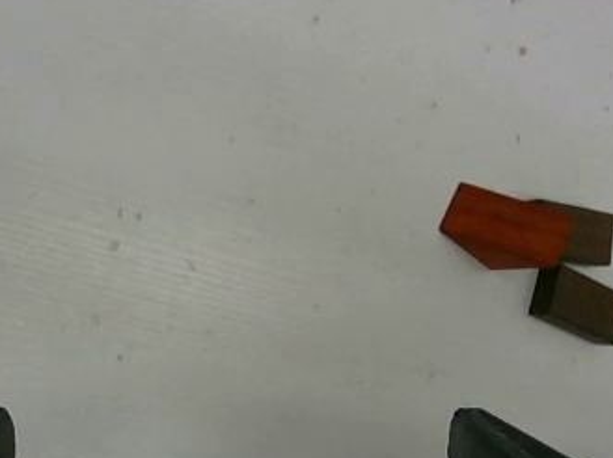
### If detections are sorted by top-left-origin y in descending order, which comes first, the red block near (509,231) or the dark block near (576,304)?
The dark block

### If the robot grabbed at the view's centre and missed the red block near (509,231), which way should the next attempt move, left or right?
Right

